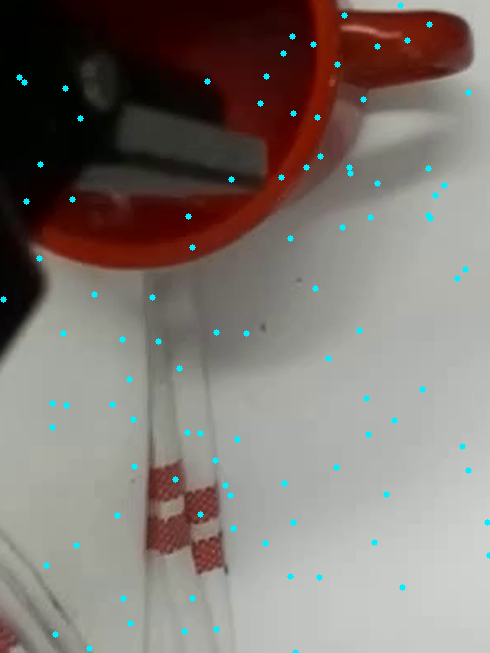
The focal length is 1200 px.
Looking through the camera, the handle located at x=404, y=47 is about 10 in away.
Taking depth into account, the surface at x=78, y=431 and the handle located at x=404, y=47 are 6 in apart.
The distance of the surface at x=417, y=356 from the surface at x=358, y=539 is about 2 in.
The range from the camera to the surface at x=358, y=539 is 13 in.
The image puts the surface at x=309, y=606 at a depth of 13 in.
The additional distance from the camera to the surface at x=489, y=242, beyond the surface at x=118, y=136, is 8 in.
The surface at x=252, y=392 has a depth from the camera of 13 in.
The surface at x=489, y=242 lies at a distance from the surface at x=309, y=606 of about 4 in.
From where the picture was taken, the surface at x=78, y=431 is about 13 in away.
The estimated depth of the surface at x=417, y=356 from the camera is 13 in.
